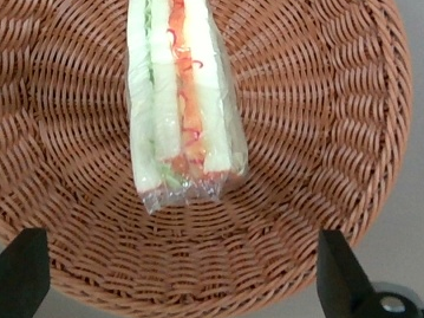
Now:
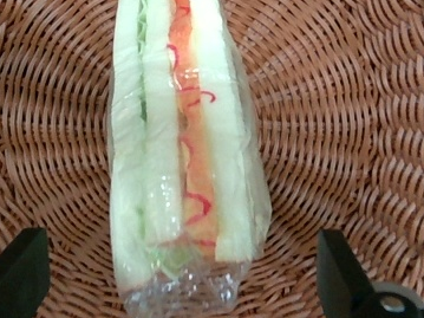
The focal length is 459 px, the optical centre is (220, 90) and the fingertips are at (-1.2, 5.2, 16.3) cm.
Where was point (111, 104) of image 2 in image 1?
[127, 74]
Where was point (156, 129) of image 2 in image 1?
[161, 85]
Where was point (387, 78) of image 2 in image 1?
[340, 56]
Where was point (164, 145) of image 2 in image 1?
[167, 95]
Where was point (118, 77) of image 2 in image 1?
[132, 53]
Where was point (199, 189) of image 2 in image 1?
[192, 124]
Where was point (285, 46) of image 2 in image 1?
[258, 32]
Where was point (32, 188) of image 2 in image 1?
[61, 151]
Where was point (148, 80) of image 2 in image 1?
[154, 54]
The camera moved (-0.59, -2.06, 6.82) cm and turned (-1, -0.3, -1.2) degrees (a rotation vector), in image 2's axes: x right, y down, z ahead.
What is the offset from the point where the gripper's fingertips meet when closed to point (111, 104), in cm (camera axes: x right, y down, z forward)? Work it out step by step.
In image 1: (127, 74)
Lens distortion: small
With the camera's turn undone = (127, 74) rotated by (1, 0.3, 1.2) degrees = (130, 64)
Disparity in y = 64 - 104 = -40 px
Pixels from centre = 64 - 90 = -26 px
Depth = (focal length * move down - pixels from centre * move ahead) / disparity = (459 * (-2.06) - (-26) * 6.82) / (-40) = (-945.54 - (-177.32)) / (-40) = -768.22 / (-40) = 19.2 cm
Right of the camera = (x - centre x) * depth / focal length = (111 - 220) * 19.2 / 459 = -4.6 cm
Down from the camera = (y - centre y) * depth / focal length = (104 - 90) * 19.2 / 459 = 0.6 cm
Offset = (right, down, depth) - fingertips = (-4.6, 0.6, 19.2) - (-1.2, 5.2, 16.3) = (-3.4, -4.6, 2.9) cm
Would the fingertips close on that exact spot? no
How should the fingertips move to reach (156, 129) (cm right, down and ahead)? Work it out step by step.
In image 1: (161, 85)
Lens distortion: small
With the camera's turn undone = (161, 85) rotated by (1, 0.3, 1.2) degrees = (164, 76)
Disparity in y = 76 - 129 = -53 px
Pixels from centre = 76 - 90 = -14 px
Depth = (focal length * move down - pixels from centre * move ahead) / disparity = (459 * (-2.06) - (-14) * 6.82) / (-53) = (-945.54 - (-95.48)) / (-53) = -850.06 / (-53) = 16.0 cm
Right of the camera = (x - centre x) * depth / focal length = (156 - 220) * 16.0 / 459 = -2.2 cm
Down from the camera = (y - centre y) * depth / focal length = (129 - 90) * 16.0 / 459 = 1.4 cm
Offset = (right, down, depth) - fingertips = (-2.2, 1.4, 16.0) - (-1.2, 5.2, 16.3) = (-1.0, -3.8, -0.3) cm
Would the fingertips close on that exact spot? no
